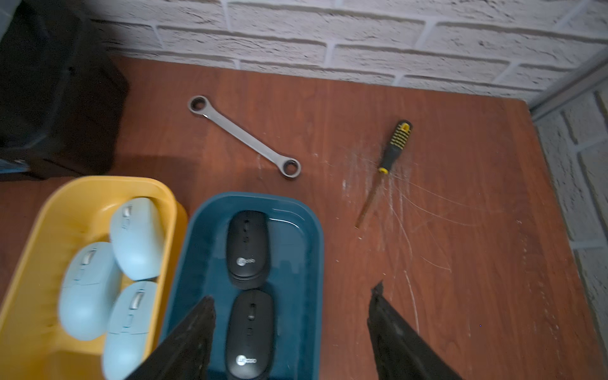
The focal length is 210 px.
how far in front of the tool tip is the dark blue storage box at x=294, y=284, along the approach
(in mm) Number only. 147
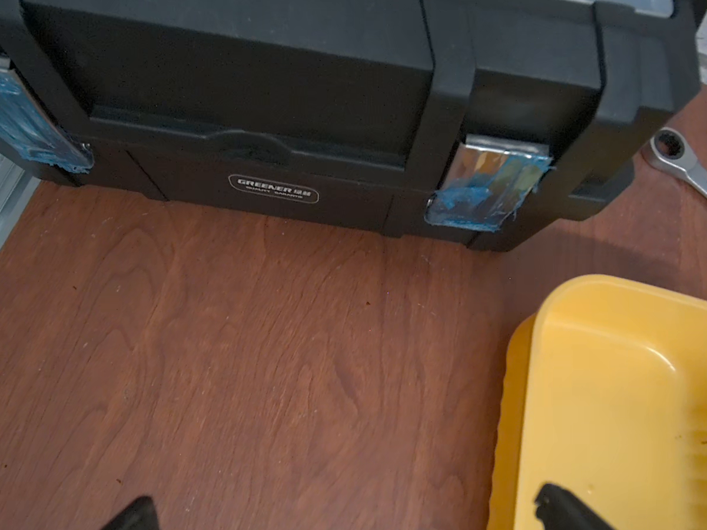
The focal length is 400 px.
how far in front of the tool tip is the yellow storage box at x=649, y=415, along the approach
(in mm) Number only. 156
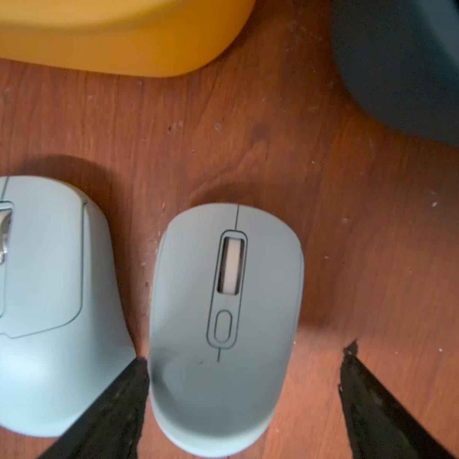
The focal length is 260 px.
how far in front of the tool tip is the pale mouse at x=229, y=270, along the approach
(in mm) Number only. 16
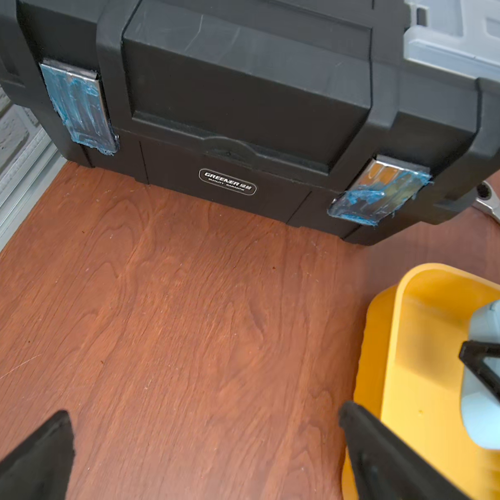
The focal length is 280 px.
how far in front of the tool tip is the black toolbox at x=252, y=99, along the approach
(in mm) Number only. 161
